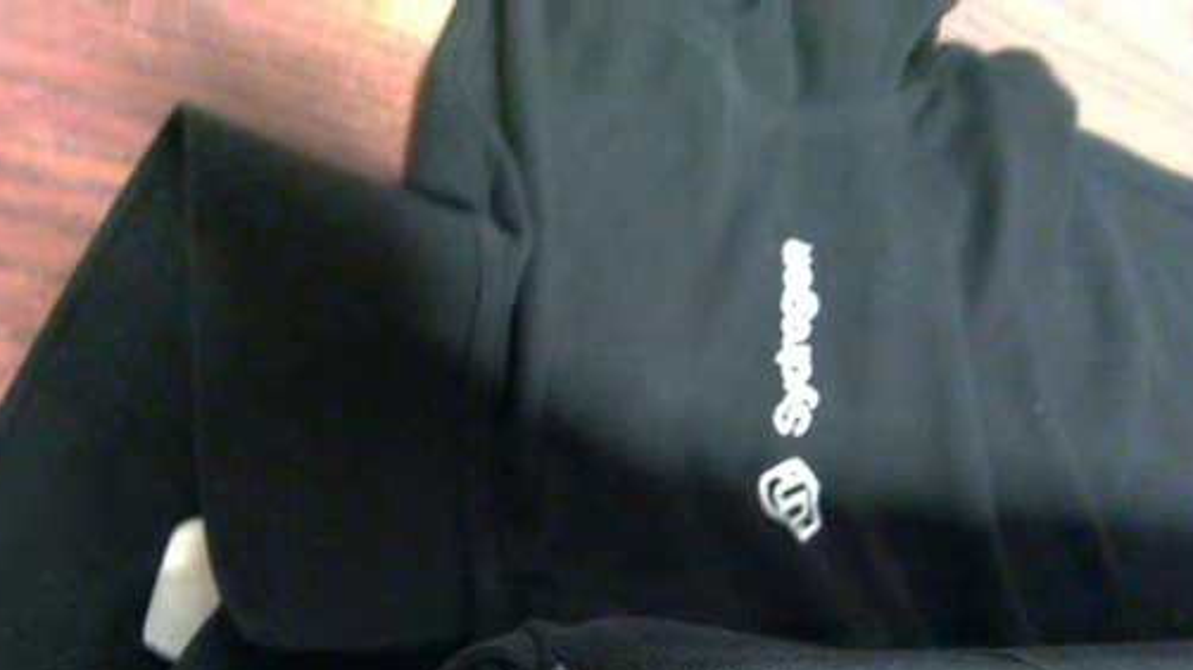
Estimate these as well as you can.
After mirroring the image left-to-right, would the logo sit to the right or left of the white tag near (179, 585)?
left

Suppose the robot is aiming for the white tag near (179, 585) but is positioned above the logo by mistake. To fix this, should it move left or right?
left

